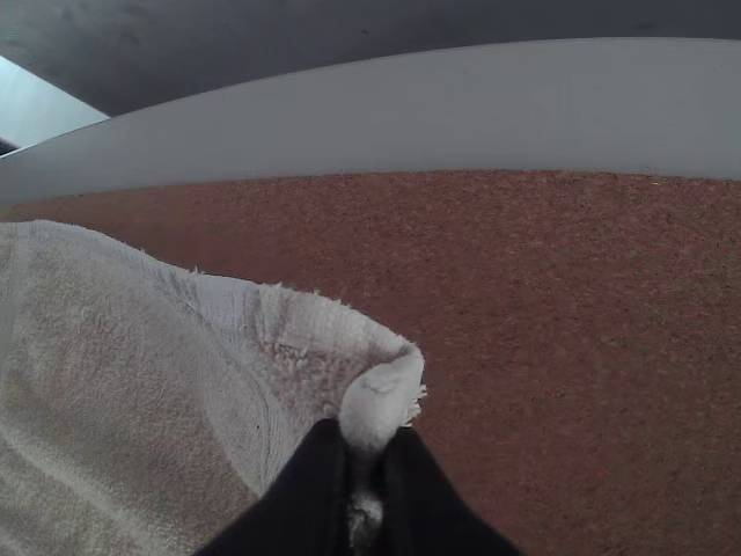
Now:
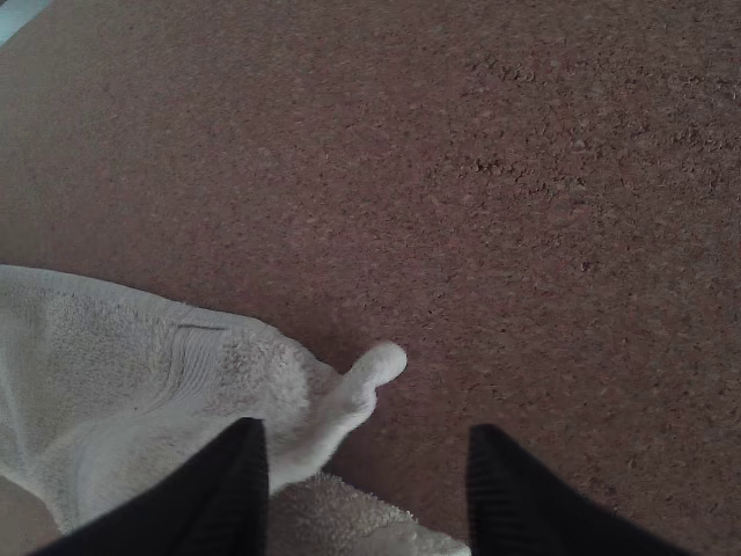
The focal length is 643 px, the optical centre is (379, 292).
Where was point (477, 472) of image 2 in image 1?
on the gripper
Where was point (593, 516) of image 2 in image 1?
on the gripper
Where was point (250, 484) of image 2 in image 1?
on the gripper
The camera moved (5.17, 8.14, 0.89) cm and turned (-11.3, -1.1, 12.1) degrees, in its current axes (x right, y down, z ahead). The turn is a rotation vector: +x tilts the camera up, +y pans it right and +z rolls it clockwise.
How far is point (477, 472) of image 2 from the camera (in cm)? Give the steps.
In image 1: it moves with the camera, so can't triangulate
Depth ≈ 8.6 cm
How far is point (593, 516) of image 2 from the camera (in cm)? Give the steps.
In image 1: it moves with the camera, so can't triangulate
Depth ≈ 5.8 cm
